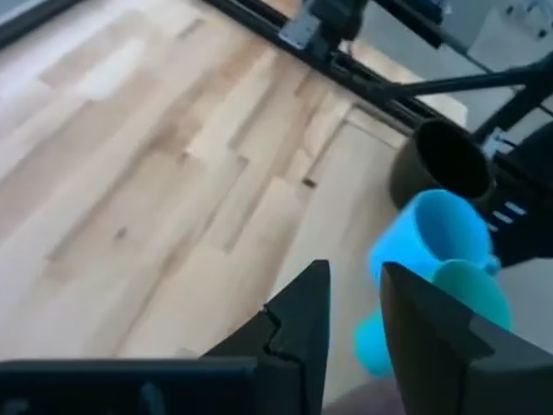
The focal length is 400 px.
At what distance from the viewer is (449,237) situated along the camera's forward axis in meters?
0.458

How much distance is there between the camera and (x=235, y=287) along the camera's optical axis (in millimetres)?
538

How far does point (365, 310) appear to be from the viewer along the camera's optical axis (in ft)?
1.371

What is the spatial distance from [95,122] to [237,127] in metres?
0.209

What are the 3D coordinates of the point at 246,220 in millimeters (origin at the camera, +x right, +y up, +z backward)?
(-42, -19, -595)

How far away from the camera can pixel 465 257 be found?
44.4 centimetres

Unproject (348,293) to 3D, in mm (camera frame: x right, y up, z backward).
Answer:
(77, -91, -420)

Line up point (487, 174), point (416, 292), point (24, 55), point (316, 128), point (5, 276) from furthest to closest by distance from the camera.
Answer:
point (316, 128)
point (24, 55)
point (487, 174)
point (5, 276)
point (416, 292)

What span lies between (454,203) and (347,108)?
1.343ft

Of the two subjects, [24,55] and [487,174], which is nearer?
[487,174]

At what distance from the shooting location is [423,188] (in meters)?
0.458

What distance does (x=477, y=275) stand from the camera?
362 mm

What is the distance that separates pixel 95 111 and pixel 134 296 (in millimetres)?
279

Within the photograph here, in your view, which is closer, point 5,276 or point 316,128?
point 5,276

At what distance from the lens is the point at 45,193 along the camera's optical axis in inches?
20.38

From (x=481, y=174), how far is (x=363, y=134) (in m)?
0.291

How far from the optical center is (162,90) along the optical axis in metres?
0.663

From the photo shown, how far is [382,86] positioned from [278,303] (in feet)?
2.749

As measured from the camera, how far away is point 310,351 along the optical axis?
0.200 ft

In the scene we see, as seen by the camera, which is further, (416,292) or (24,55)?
(24,55)

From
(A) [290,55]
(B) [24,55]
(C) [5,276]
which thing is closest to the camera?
(C) [5,276]

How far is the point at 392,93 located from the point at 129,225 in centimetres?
58.8

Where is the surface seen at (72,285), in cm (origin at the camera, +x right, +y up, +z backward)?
(-22.7, -8.7, -47.7)
